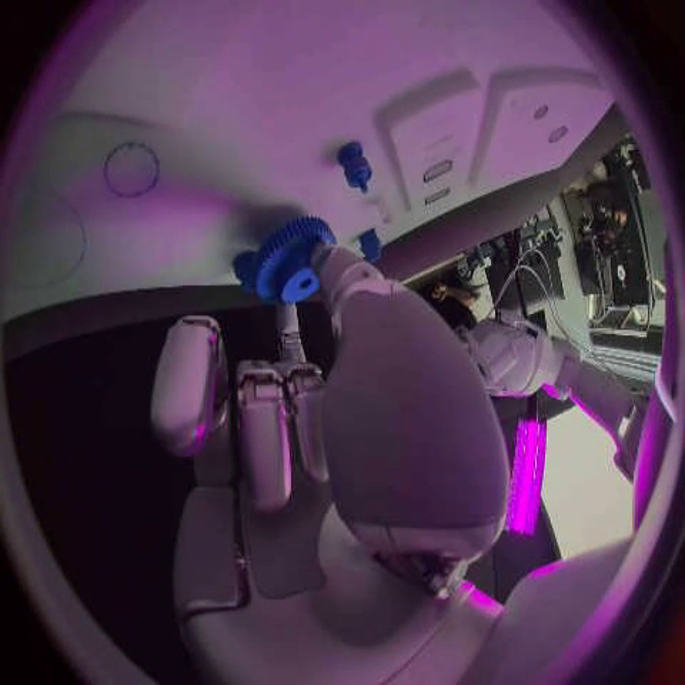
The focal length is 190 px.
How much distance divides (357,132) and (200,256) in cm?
11.8

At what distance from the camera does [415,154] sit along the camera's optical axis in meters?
0.09

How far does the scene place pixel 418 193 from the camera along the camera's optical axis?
0.14 metres

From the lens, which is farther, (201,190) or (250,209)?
(250,209)

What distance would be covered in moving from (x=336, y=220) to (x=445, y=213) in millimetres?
156

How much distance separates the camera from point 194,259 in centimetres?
11.1

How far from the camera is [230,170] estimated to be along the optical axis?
67 millimetres

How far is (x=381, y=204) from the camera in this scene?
0.15 meters

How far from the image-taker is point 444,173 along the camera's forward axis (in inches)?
4.46

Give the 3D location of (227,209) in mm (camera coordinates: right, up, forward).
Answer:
(-61, 60, 88)

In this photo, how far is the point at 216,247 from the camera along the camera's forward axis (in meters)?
0.11

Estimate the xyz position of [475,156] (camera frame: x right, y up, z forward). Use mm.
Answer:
(107, 114, 98)

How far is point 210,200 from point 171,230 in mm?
28

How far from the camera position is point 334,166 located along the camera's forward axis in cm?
9.3

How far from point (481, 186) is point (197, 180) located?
0.24m

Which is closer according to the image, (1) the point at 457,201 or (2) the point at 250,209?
(2) the point at 250,209

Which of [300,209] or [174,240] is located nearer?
[174,240]

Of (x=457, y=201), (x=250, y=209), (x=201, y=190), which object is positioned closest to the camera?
(x=201, y=190)

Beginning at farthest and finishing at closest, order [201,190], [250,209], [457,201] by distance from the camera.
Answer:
[457,201] > [250,209] > [201,190]

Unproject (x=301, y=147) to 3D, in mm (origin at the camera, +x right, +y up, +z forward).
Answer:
(-17, 74, 73)

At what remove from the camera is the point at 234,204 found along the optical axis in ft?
0.29

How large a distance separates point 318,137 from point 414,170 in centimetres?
7.3

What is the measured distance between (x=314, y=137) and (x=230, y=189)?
46 millimetres
